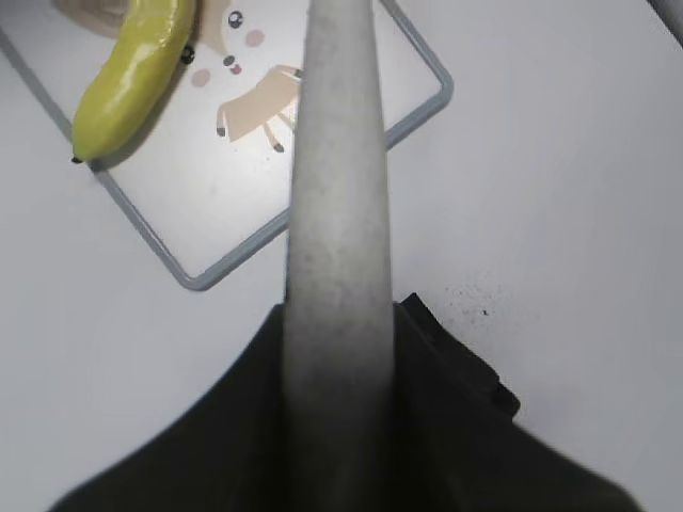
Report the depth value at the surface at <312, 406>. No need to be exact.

About 90 millimetres.

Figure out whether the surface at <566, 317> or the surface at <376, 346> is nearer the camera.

The surface at <376, 346>.

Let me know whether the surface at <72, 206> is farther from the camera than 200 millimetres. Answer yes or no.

Yes.

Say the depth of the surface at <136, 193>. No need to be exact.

About 346 millimetres.

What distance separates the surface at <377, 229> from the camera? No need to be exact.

About 96 millimetres.

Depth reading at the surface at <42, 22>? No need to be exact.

About 346 millimetres.

